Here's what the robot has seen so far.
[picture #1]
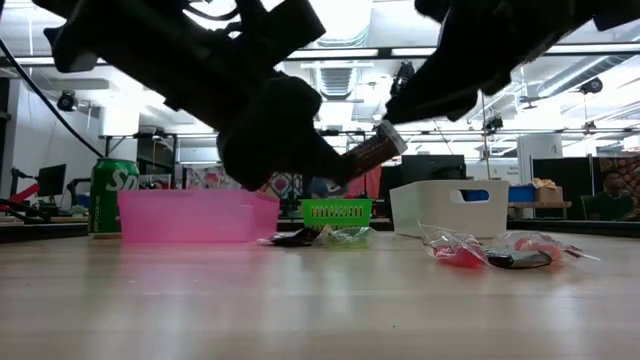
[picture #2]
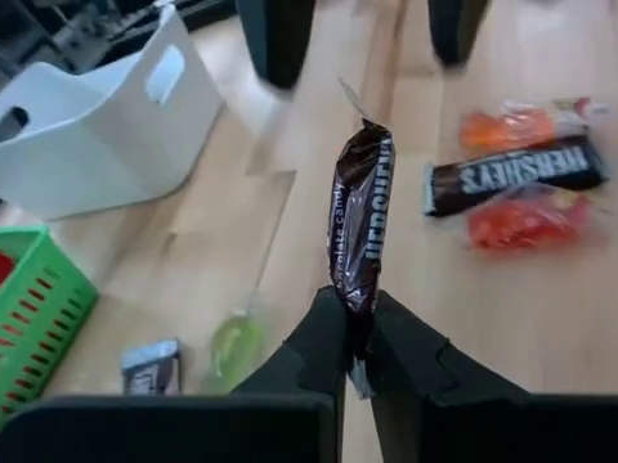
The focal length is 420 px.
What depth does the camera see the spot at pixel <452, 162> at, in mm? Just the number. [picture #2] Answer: 217
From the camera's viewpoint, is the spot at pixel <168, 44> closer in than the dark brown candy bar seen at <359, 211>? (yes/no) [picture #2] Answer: No
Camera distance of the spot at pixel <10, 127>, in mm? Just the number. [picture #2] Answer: 381
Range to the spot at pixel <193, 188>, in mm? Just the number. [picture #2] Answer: 304
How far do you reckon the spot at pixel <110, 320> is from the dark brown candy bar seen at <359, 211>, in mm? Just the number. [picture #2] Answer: 215
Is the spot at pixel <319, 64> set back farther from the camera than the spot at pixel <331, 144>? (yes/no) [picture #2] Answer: Yes
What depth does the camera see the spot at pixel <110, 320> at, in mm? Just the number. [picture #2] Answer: 253
